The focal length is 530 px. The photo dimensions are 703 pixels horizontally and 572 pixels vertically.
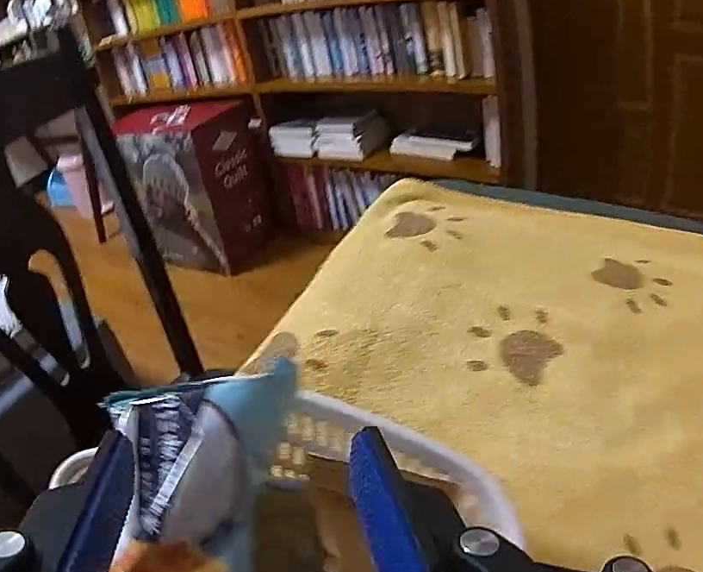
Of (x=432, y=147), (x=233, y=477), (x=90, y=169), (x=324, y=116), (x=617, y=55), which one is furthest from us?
(x=90, y=169)

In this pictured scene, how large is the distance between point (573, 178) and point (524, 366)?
4.688 ft

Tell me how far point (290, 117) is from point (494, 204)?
4.694ft

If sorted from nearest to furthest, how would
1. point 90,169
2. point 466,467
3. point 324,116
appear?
1. point 466,467
2. point 324,116
3. point 90,169

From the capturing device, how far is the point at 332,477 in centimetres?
16.4

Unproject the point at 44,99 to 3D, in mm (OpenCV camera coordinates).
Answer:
(-352, -227, 523)

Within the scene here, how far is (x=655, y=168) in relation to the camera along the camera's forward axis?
137.8 cm

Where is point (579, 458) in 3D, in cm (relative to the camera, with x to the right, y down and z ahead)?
(12.3, 8.7, 25.0)

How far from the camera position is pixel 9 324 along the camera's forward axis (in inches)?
21.08

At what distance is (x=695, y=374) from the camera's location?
0.913ft

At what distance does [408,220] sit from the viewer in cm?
42.3

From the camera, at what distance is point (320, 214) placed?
1.853m

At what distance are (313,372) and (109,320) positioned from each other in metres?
1.578

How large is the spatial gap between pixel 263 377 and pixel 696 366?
278 millimetres

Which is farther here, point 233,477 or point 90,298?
point 90,298

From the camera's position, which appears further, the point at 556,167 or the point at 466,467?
the point at 556,167

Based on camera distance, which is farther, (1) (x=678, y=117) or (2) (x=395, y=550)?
(1) (x=678, y=117)

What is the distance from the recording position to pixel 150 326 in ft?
5.294

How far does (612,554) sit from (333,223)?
1701mm

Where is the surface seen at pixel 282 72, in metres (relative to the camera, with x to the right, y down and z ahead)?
(-0.204, -0.696, 1.629)

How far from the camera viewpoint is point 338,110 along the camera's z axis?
1.699 metres

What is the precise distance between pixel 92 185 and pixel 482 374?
7.075 feet

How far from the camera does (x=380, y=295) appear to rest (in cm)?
35.9
